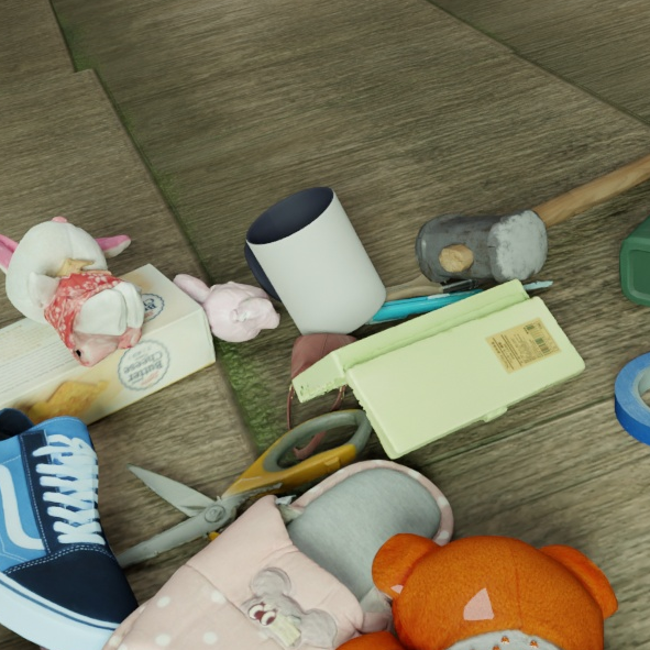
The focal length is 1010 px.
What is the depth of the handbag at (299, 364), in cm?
75.2
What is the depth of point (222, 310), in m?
0.82
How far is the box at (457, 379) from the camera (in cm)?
71.2
